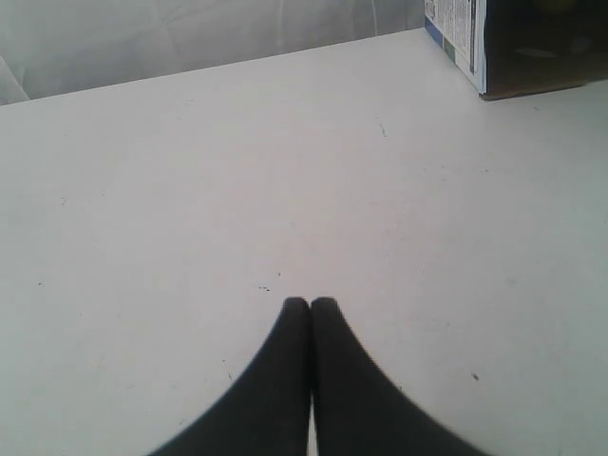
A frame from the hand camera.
Q: Need the closer of the spot at pixel (396, 291) and the spot at pixel (229, 255) to the camera.
A: the spot at pixel (396, 291)
Q: Need the closer of the spot at pixel (109, 442) and the spot at pixel (85, 125) to the camera.
A: the spot at pixel (109, 442)
Q: Need the closer of the spot at pixel (232, 34) and the spot at pixel (242, 441) to the camera.
A: the spot at pixel (242, 441)
Q: The spot at pixel (28, 245) — depth?
A: 40.5 centimeters
Q: How far does the spot at pixel (396, 291) sit from the spot at pixel (229, 255)?
A: 12.9 centimeters
